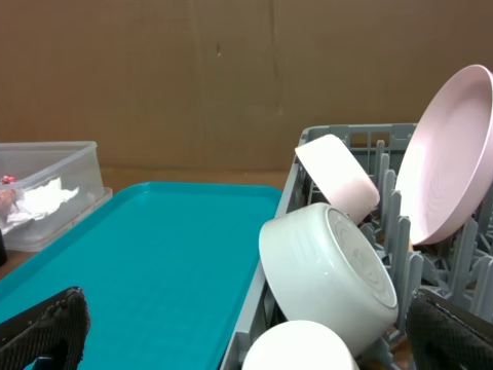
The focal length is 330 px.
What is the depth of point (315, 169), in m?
0.35
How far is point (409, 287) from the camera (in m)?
0.26
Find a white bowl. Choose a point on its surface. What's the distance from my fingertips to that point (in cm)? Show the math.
Where the fingertips would meet: pixel (244, 306), depth ≈ 9.5 cm
White bowl: pixel (329, 282), depth ≈ 20.1 cm
Ahead = object depth - fingertip depth = 20.1 - 9.5 = 10.6 cm
Right of the fingertips ≈ 5.1 cm
Down from the fingertips ≈ 2.5 cm
Total distance = √(ahead² + right² + down²) = √(10.6² + 5.1² + 2.5²) = 12.0 cm
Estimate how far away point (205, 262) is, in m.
0.41
